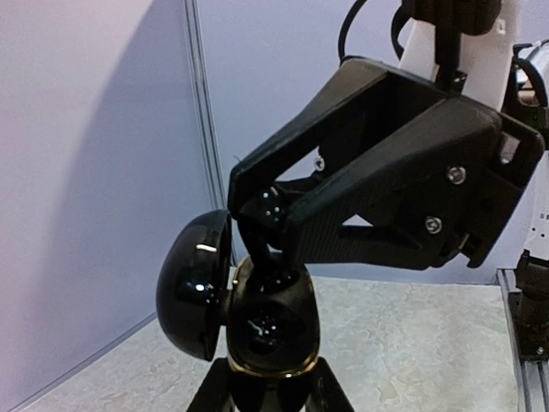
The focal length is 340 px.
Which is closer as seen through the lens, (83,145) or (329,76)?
(83,145)

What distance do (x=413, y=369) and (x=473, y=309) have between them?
0.204m

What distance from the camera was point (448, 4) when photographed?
9.3 centimetres

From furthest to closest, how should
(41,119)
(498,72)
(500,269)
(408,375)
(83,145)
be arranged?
(500,269) → (83,145) → (41,119) → (408,375) → (498,72)

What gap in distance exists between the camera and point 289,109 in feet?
2.618

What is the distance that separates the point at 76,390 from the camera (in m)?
0.463

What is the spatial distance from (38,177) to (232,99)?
530mm

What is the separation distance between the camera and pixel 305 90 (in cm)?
76.4

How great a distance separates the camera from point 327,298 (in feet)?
2.300

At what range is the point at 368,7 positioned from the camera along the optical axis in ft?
2.094

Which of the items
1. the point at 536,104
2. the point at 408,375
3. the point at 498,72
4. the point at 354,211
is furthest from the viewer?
the point at 408,375

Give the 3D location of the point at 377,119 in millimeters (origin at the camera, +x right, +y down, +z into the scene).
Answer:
(41, -34, 126)

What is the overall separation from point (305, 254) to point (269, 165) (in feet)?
0.089

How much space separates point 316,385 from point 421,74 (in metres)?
0.126

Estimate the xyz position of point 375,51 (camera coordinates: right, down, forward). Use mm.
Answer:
(221, -336, 664)

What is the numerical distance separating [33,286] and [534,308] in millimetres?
864

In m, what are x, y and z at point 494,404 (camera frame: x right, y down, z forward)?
(0.298, 0.269, 0.337)

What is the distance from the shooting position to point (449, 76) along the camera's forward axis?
0.388ft

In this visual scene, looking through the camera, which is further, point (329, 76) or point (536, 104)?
point (329, 76)

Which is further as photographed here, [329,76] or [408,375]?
[329,76]

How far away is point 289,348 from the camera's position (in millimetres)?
77

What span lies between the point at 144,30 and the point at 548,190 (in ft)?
2.874

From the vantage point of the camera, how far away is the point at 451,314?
1.836 feet
